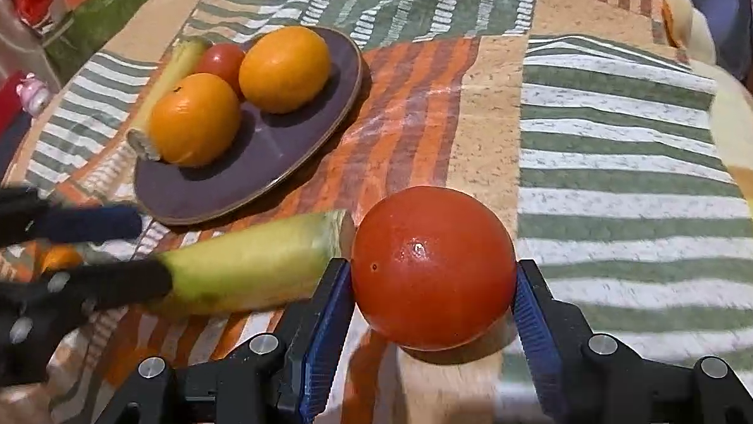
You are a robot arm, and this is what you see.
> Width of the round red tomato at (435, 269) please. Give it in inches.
roughly 1.8 in
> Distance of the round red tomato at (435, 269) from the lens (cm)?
Looks like 9.5 cm.
